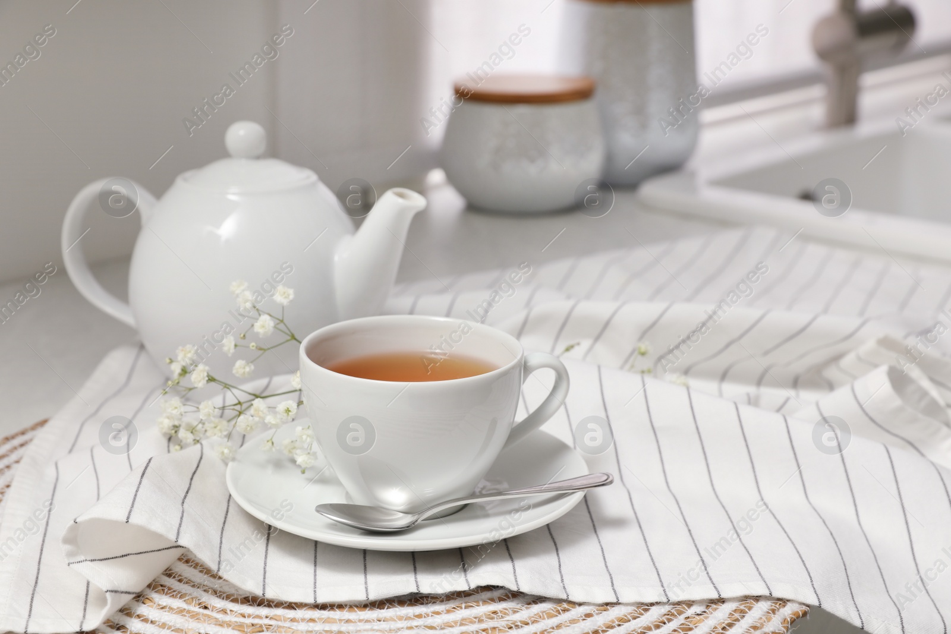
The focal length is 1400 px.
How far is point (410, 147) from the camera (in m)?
1.255
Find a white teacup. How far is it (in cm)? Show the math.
Location: (418, 413)
Opposite edges: (309, 415), (566, 394)
Size in pixels = sqrt((566 - 309)^2 + (415 - 394)^2) = 258 px
Physical size: about 10.7 cm
Distance from the camera = focal length * physical size / size in pixels = 1400 * 10.7 / 258 = 58.1 cm
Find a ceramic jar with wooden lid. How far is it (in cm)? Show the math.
Location: (522, 142)
Opposite edges: (442, 157), (600, 126)
Size in pixels = sqrt((600 - 442)^2 + (157 - 126)^2) = 161 px
Physical size: about 13.3 cm
Distance from the camera = focal length * physical size / size in pixels = 1400 * 13.3 / 161 = 115.7 cm
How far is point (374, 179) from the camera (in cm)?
121.7
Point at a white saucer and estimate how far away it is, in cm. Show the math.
Location: (446, 532)
Opposite edges: (232, 495), (583, 495)
Size in pixels = 583 - 232 = 351 px
Physical size: about 15.0 cm
Distance from the camera = focal length * physical size / size in pixels = 1400 * 15.0 / 351 = 59.8 cm
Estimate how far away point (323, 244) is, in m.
0.744
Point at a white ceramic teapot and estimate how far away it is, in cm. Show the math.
Location: (247, 249)
Opposite edges: (65, 261), (402, 243)
Size in pixels = sqrt((402 - 65)^2 + (261 - 243)^2) = 337 px
Physical size: about 17.8 cm
Distance from the camera = focal length * physical size / size in pixels = 1400 * 17.8 / 337 = 73.9 cm
